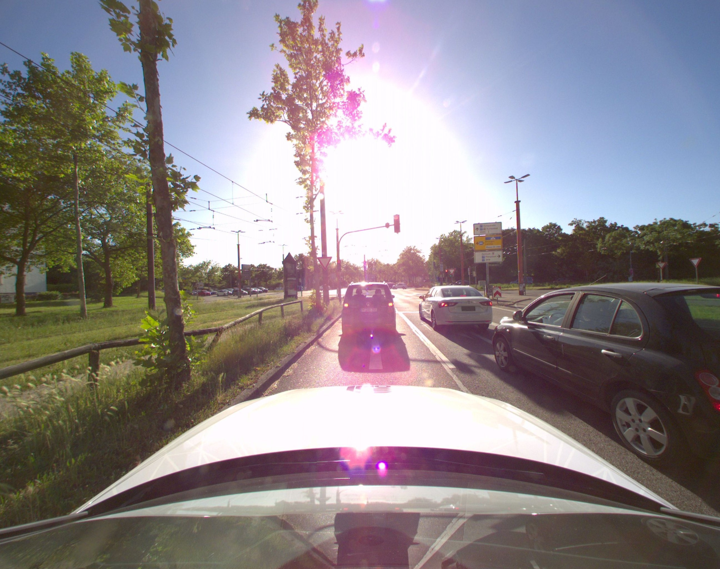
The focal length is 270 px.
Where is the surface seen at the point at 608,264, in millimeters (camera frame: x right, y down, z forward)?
(52090, -3993, 57705)

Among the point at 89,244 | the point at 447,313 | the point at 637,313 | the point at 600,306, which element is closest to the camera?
the point at 637,313

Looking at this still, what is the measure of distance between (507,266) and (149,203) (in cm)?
7066

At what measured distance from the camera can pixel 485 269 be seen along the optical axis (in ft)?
223

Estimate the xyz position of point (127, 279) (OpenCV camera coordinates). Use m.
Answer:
(-27.20, -0.41, 30.91)

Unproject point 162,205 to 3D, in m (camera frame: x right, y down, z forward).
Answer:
(-2.68, -1.02, 3.57)

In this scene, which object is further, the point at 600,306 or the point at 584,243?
the point at 584,243

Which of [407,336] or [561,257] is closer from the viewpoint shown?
[407,336]

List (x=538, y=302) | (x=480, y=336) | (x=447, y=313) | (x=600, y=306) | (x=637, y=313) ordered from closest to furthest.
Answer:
(x=637, y=313) → (x=600, y=306) → (x=538, y=302) → (x=480, y=336) → (x=447, y=313)

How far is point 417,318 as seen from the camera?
11863mm

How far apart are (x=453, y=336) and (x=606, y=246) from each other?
169 feet

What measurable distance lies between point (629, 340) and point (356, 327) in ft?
21.7

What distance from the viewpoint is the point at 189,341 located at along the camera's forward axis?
153 inches

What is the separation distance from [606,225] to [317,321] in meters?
75.0

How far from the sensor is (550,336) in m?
3.46

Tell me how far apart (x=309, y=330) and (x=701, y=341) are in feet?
24.9

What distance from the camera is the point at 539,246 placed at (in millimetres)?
60210

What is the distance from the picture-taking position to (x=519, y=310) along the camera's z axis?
4.25 m

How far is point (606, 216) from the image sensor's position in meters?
60.3

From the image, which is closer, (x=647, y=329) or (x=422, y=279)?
(x=647, y=329)

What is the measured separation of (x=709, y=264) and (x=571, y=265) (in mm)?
20693

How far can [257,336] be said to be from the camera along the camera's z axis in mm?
6145

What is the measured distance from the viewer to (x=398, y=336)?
7904 millimetres
